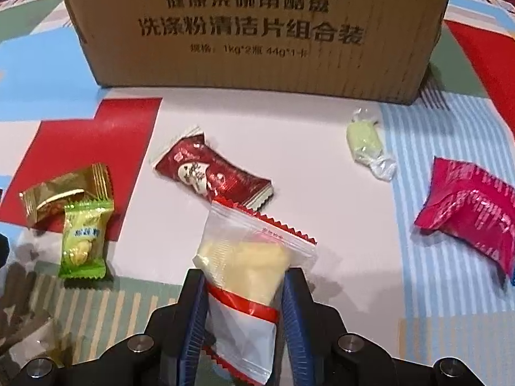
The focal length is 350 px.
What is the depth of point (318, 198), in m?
0.179
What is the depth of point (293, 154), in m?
0.196
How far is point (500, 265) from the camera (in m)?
0.147
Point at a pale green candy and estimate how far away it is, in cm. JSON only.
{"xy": [365, 142], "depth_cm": 18.6}
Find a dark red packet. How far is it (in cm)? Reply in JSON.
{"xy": [210, 174], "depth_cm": 16.8}
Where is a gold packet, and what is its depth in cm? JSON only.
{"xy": [65, 193], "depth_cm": 17.7}
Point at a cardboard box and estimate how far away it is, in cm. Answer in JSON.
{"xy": [256, 2], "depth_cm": 16.9}
